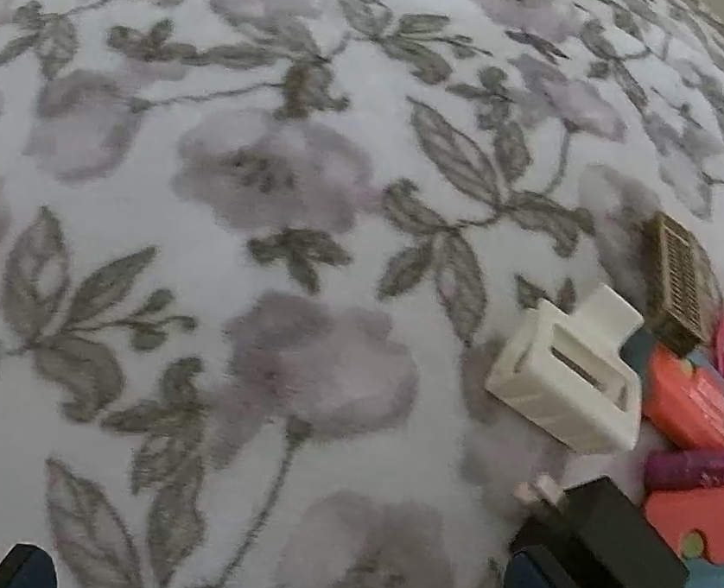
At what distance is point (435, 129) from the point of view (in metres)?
0.221

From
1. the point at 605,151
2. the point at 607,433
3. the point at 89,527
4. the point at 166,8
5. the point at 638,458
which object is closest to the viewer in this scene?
the point at 89,527

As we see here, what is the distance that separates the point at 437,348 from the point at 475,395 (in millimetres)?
21

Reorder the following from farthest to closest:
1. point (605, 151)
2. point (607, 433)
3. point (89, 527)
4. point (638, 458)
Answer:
point (605, 151), point (638, 458), point (607, 433), point (89, 527)

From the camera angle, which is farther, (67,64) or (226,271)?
(67,64)

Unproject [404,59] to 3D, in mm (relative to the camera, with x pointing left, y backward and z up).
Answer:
(-23, -234, 112)

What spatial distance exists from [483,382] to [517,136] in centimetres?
11.8

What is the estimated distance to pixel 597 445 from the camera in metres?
0.166

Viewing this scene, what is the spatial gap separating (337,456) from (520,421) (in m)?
0.069

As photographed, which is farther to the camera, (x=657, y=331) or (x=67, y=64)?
(x=67, y=64)

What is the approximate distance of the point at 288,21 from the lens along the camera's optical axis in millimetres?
229

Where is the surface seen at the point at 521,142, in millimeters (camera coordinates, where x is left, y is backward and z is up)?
(-74, -231, 71)

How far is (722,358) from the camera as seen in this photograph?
207 mm

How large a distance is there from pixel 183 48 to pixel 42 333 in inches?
5.47

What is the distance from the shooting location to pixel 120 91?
196 mm

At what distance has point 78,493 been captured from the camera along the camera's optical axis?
0.455ft

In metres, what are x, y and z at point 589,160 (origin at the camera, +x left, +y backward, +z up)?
(-0.112, -0.239, 0.069)

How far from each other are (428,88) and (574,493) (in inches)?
6.96

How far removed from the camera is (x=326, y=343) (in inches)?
6.87

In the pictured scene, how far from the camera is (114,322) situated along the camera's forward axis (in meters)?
0.161

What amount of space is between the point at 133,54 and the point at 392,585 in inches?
9.28

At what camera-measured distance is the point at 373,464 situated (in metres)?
0.164
